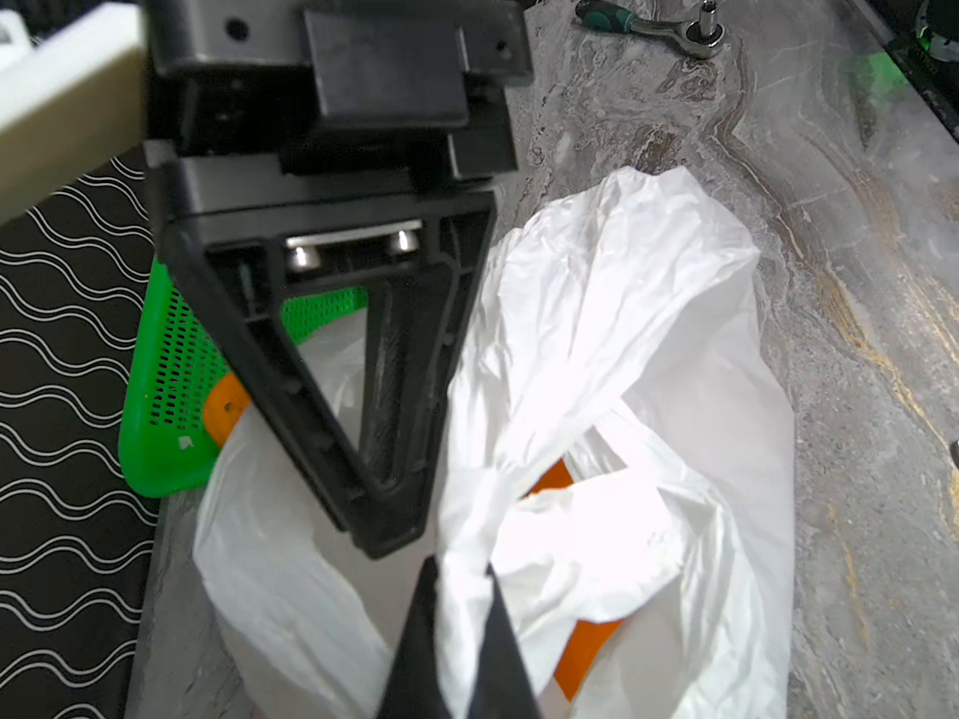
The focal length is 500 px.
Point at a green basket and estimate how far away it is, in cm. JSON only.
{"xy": [165, 445], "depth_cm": 44.1}
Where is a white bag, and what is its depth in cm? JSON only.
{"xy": [609, 363], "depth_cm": 11.9}
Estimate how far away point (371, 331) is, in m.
0.121
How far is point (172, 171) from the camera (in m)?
0.081
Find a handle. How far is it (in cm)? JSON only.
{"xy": [605, 17], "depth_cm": 49.7}
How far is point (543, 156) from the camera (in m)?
0.476
